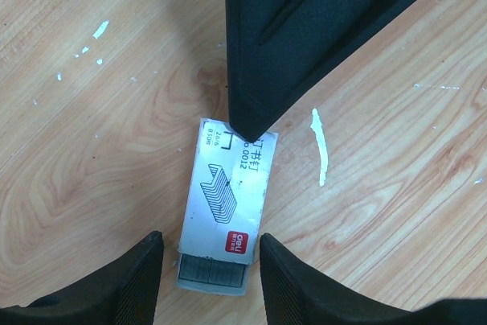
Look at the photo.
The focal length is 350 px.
The glossy cardboard staple box at [227, 185] width? Roughly is fine. Tell me briefly. Approximately 30 millimeters.
how big is the glossy cardboard staple box at [227, 185] lengthwise
Roughly is fine. Tell me briefly. 64 millimeters or so.
